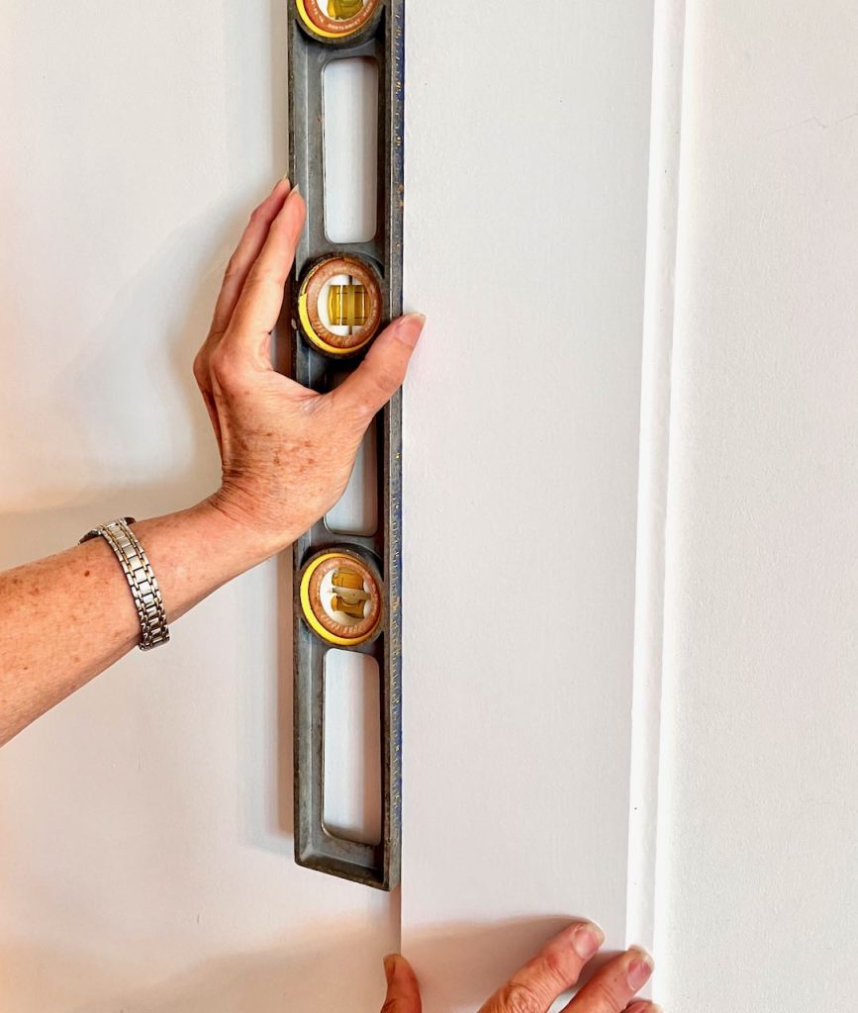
1. What is the depth value of the silver link bracelet at (x=137, y=580) in centimeters?
63.2 centimeters.
2. Say the depth of the rectangular cutout in level at (x=352, y=748). Measure in centimeters.
71.8 centimeters.
3. How far are point (x=164, y=722) and the rectangular cutout in level at (x=352, y=748) from each other in centimeters?
12.6 centimeters.
